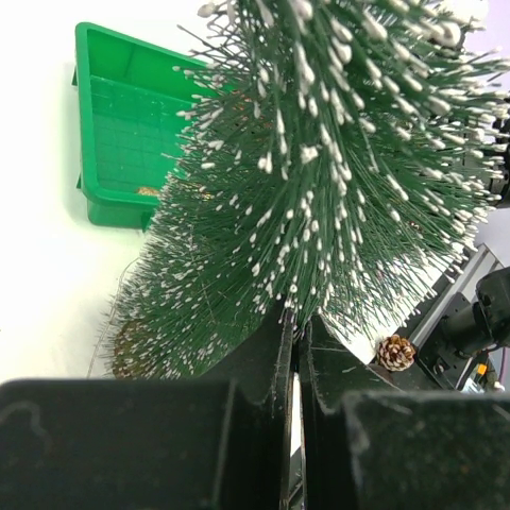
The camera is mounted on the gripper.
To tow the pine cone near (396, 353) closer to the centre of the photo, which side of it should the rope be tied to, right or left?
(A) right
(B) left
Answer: B
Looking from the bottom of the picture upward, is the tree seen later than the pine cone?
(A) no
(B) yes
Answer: B
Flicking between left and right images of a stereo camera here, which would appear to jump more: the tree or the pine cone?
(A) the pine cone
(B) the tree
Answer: B
